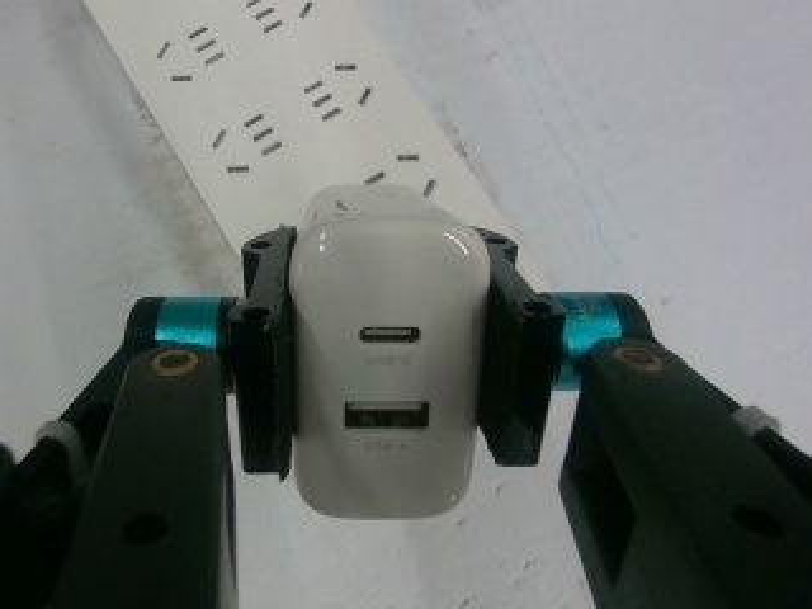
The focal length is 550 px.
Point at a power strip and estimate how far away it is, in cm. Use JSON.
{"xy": [288, 107], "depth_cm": 20.1}
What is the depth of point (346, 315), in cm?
9.2
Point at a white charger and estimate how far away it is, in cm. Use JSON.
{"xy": [392, 265], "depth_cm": 8.9}
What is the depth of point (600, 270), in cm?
22.0
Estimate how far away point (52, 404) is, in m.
0.212
